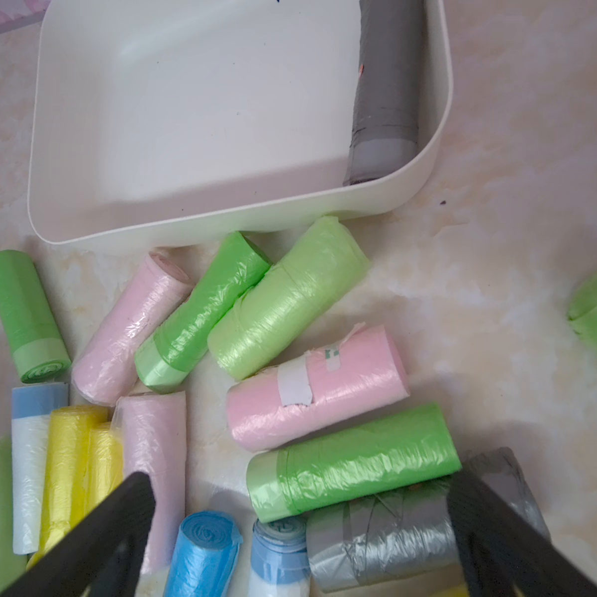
Input: Suppose the blue roll @ (211, 540) got nudged directly away from the green roll @ (323, 266). Would it move to the right or left in the image?
Output: left
Input: To set a sponge in the opposite half of the image from the pale pink roll @ (105, 378), should the robot put it in the right or left half?
Output: right
